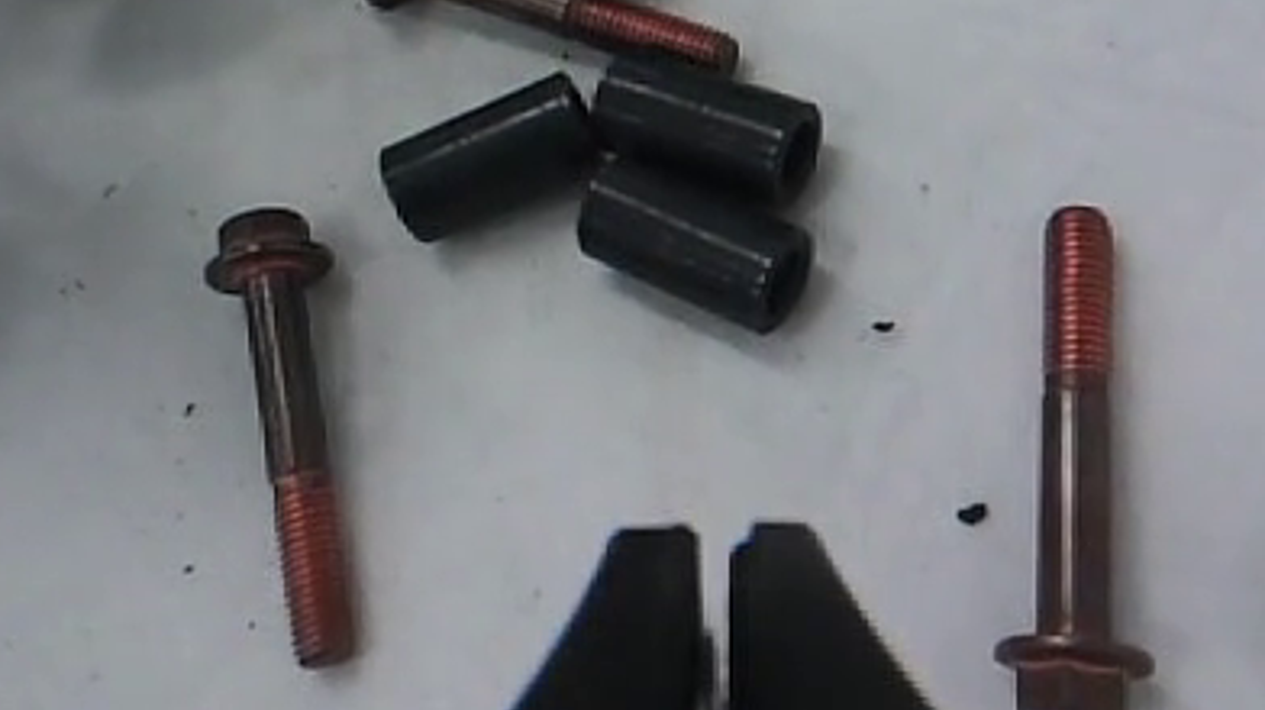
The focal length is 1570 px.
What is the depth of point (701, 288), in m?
0.247
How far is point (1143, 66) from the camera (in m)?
0.253
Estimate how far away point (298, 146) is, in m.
0.288
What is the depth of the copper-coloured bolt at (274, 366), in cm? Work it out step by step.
Real size ≈ 7.3 cm
Edge pixels: (265, 210), (293, 651)
Apparent size = √((293 − 265)² + (651 − 210)²) = 442 px
Distance from the camera = focal length × real size ÷ apparent size = 1570 × 7.3 ÷ 442 = 25.9 cm
